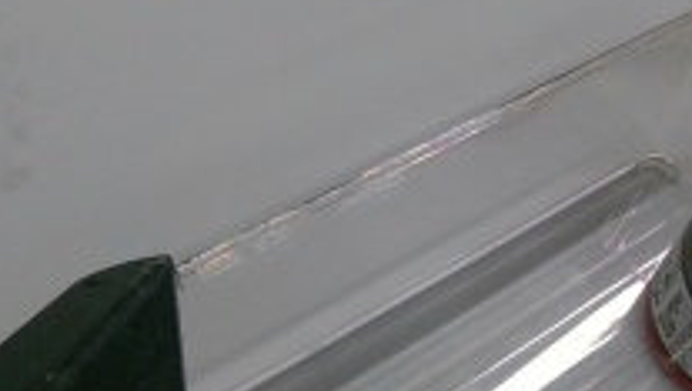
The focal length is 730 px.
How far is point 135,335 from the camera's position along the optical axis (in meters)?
0.084

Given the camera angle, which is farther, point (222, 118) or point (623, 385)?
point (222, 118)

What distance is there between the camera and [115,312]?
0.082m

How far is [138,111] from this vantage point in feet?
0.990

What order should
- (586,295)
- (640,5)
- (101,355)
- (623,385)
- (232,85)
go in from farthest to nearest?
(640,5) → (232,85) → (586,295) → (623,385) → (101,355)

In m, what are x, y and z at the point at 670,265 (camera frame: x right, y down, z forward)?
(0.100, 0.022, 0.215)

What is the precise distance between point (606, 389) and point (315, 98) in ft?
0.528

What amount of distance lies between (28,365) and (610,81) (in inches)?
11.17

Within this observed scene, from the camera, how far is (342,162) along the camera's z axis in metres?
0.284

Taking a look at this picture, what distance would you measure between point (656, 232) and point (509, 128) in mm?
71

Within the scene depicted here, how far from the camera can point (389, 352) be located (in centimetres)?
23.6

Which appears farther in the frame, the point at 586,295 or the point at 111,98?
the point at 111,98

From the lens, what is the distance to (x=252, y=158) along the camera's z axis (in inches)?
11.25

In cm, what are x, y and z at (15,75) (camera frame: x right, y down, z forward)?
(-13.6, -4.9, 31.5)

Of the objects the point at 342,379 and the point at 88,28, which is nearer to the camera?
the point at 342,379

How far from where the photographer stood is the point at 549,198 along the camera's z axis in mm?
271

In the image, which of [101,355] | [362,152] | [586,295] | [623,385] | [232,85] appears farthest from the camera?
[232,85]

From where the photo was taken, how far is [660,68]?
31.1 centimetres

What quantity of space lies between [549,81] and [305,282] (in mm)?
138

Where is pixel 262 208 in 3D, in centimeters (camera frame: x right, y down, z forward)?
(-3.0, 0.5, 27.2)

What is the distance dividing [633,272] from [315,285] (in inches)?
4.44

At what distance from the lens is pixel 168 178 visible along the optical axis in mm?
282

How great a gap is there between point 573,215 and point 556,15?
0.369 ft
